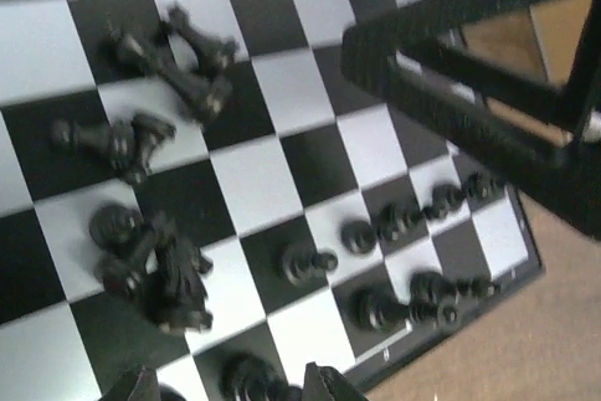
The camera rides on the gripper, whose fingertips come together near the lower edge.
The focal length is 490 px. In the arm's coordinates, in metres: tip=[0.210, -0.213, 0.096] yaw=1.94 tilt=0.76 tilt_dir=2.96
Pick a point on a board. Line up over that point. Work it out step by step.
Board: at (14, 41)
Going straight down, the gripper lands at: (137, 365)
Error right in the image ≈ -0.044 m
Error up in the image ≈ 0.101 m
Image right, in the arm's axes = (cos(yaw), sin(yaw)) = (cos(1.94), sin(1.94)) = (-0.361, 0.933)
Image up, in the arm's axes = (-sin(yaw), cos(yaw)) = (-0.933, -0.361)
Move = error right · image right + error up · image up = -0.044 · (-0.361, 0.933) + 0.101 · (-0.933, -0.361) = (-0.078, -0.078) m
New position = tip + move = (0.210, -0.213) + (-0.078, -0.078) = (0.132, -0.291) m
Distance to move = √((-0.078)² + (-0.078)²) = 0.110 m
Lined up before moving (within 0.02 m)? 0.110 ≥ 0.02, so no
